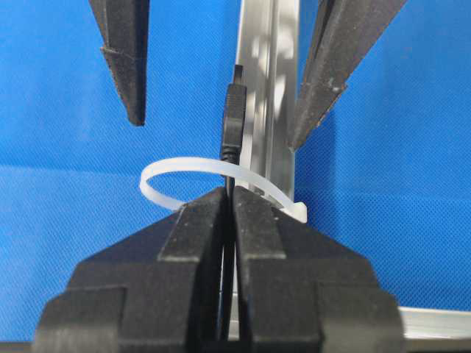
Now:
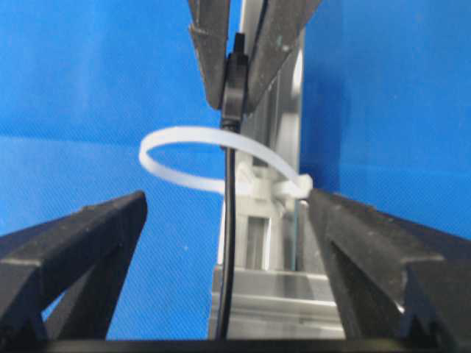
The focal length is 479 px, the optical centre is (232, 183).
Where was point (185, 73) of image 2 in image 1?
[184, 104]
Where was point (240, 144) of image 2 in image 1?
[236, 173]
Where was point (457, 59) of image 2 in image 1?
[446, 89]
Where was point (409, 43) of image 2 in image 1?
[400, 74]
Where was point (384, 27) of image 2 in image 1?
[375, 58]
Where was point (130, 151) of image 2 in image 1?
[131, 179]
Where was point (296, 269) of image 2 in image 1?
hidden
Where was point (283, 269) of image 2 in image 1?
hidden
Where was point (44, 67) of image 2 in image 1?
[48, 99]
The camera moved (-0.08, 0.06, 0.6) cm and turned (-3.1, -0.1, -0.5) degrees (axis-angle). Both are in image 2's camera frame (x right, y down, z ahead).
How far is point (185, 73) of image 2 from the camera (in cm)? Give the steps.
Match in image 1: (184, 104)
Lens distortion: small
Without the rotation = (184, 104) rotated by (3.1, 0.1, 0.5) degrees = (185, 77)
Shift in y = 77 − 73 = 4 px, too small to triangulate
Depth by eye ≈ 24.2 cm
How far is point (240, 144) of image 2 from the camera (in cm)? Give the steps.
Match in image 1: (236, 173)
Lens distortion: small
Without the rotation = (236, 173) rotated by (3.1, 0.1, 0.5) degrees = (237, 147)
Shift in x = 237 − 240 = -3 px, too small to triangulate
Depth by eye ≈ 14.8 cm
